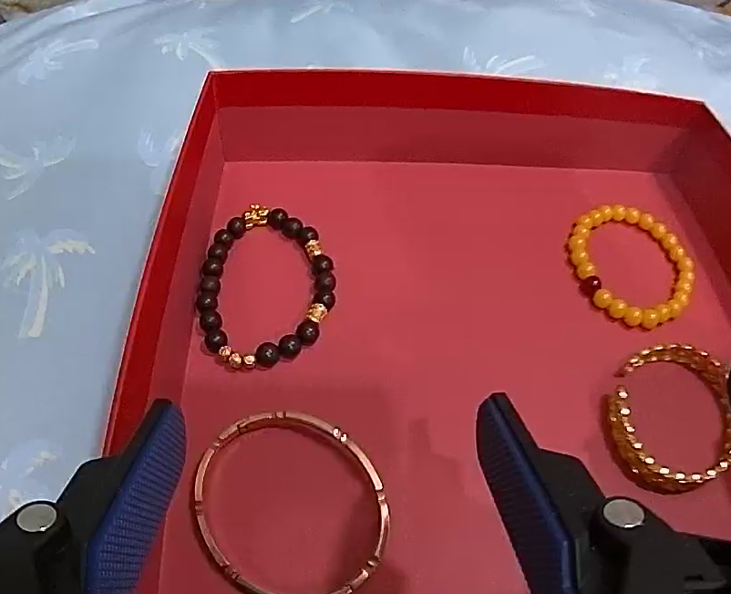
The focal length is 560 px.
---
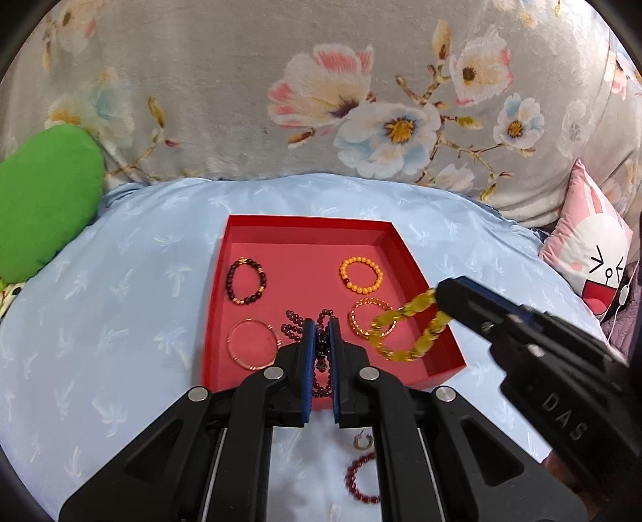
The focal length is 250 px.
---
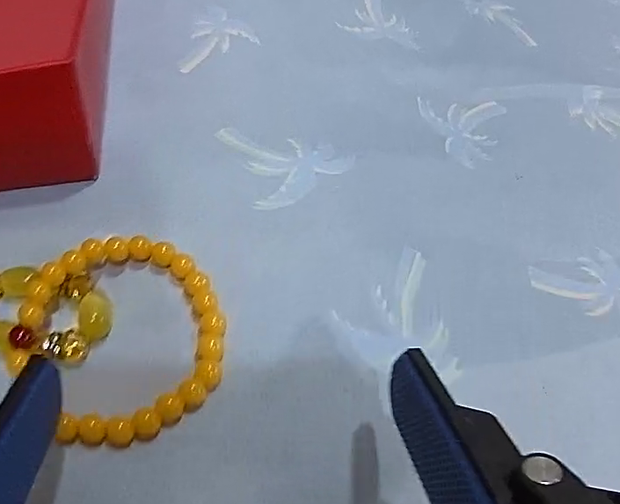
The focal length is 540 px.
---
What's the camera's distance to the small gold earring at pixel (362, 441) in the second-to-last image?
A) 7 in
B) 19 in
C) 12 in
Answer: A)
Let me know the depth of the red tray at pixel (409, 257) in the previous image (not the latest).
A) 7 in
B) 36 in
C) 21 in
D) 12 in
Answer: D)
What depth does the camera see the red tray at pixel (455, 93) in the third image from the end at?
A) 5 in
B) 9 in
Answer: B)
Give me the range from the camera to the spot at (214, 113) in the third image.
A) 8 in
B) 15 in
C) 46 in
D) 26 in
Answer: A)
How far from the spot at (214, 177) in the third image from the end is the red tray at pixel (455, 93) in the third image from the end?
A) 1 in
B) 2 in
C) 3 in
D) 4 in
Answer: D)
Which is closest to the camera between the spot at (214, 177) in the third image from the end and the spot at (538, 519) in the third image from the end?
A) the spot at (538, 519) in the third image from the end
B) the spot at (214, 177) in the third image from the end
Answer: A)
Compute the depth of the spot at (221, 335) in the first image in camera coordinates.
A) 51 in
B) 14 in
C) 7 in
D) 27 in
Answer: C)
